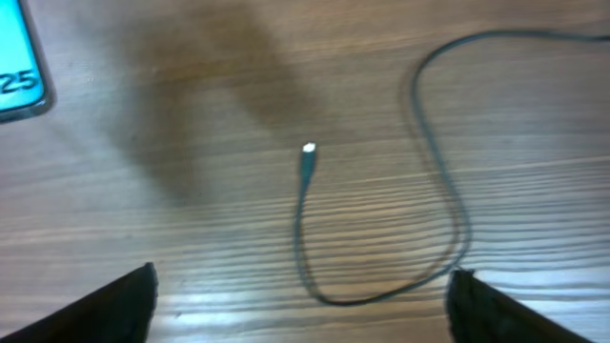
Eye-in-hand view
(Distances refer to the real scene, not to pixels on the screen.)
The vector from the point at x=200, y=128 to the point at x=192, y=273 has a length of 151 mm.
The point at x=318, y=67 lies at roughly 289 mm from the camera.
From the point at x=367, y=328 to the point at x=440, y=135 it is 206 mm.
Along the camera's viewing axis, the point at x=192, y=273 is 320 mm out.
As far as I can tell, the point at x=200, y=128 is 302 mm from the camera.
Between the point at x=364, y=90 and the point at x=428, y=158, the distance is 88 mm.
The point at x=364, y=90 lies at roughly 288 mm from the camera.
